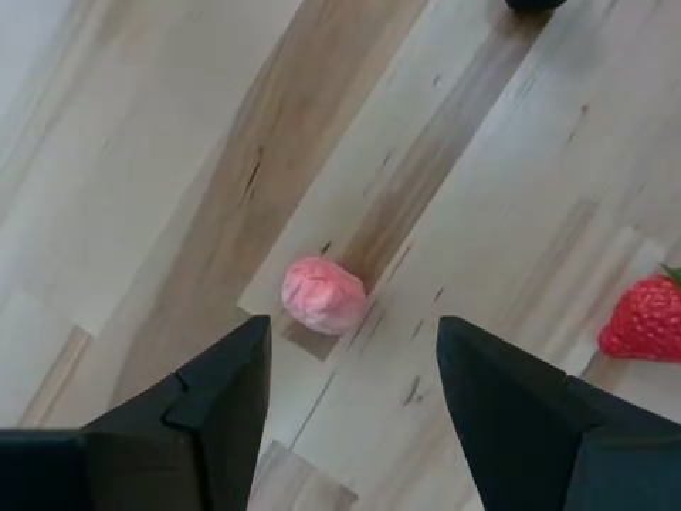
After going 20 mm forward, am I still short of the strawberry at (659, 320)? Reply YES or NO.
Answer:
YES.
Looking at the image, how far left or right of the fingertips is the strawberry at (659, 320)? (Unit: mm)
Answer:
Right by 106 mm.
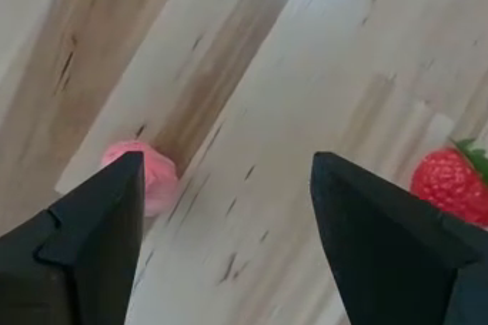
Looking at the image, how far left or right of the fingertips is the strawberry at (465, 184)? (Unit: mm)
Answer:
Right by 88 mm.
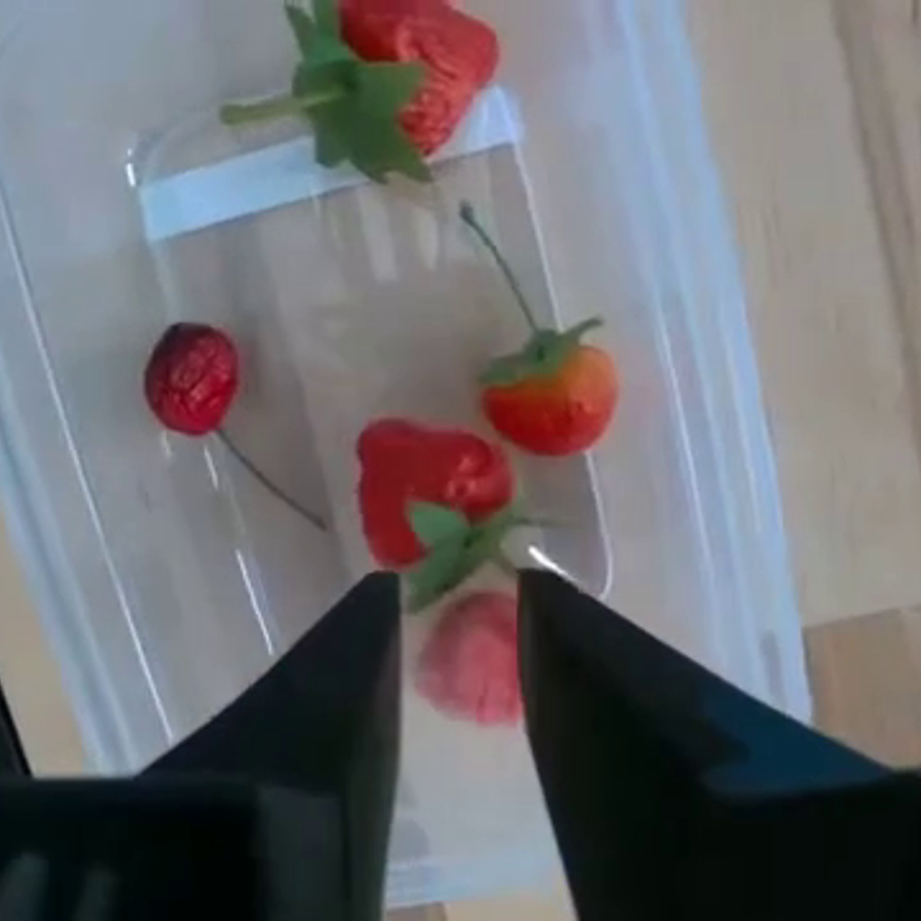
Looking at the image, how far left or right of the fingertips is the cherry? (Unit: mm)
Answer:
Left by 52 mm.
